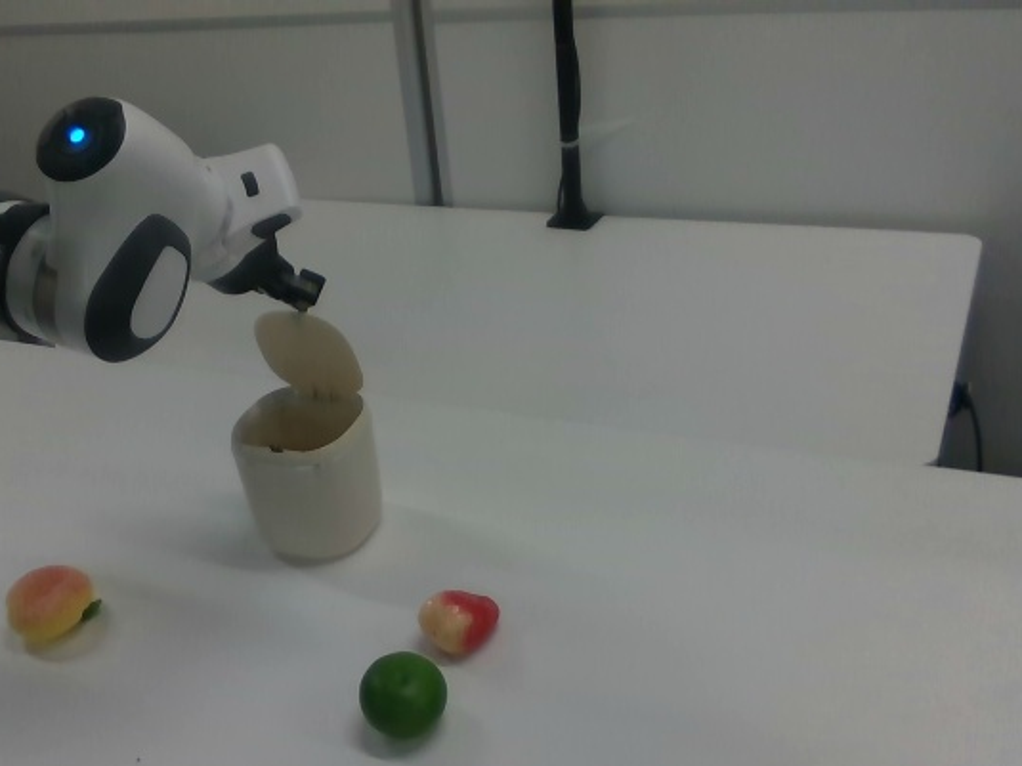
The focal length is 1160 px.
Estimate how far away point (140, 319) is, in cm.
83.7
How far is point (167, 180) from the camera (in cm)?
83.0
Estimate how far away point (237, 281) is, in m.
0.98
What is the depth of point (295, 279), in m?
1.02
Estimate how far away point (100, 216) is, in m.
0.81
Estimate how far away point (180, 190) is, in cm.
84.5
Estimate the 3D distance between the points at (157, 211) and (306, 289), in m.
0.21
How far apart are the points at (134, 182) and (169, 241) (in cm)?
5.0
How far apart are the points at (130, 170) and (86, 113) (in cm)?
5.3
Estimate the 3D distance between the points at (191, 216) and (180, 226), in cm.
1.5
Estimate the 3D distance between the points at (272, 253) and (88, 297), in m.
0.21
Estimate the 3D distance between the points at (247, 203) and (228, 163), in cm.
4.1
